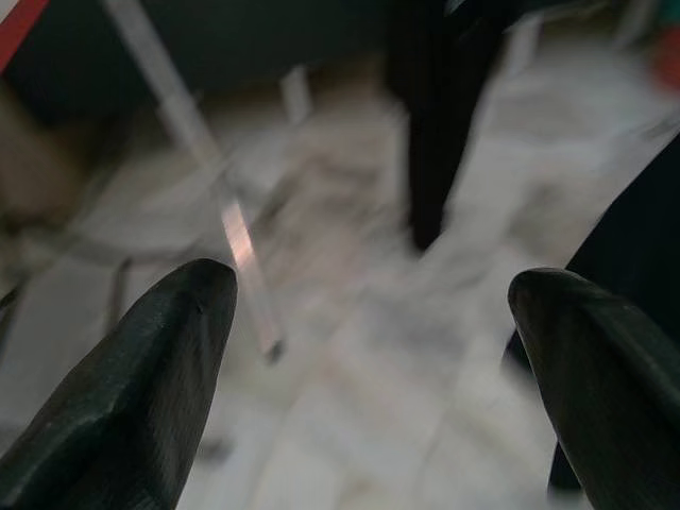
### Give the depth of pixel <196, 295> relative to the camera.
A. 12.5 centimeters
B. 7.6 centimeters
B

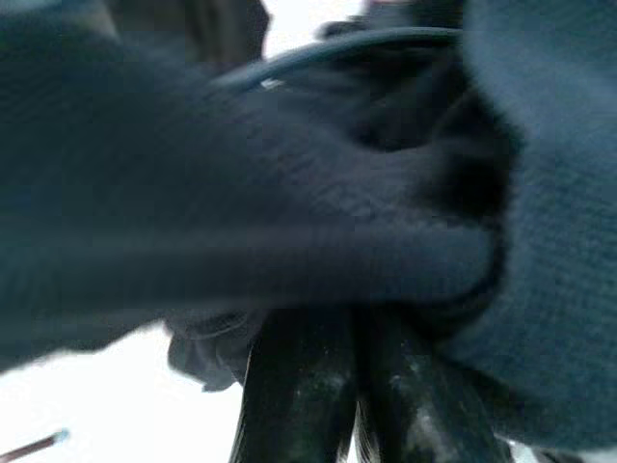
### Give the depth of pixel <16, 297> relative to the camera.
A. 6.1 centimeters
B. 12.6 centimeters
A

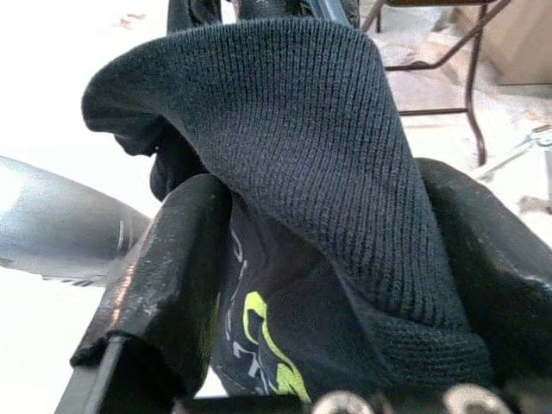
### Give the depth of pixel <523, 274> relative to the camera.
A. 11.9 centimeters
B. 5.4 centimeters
B

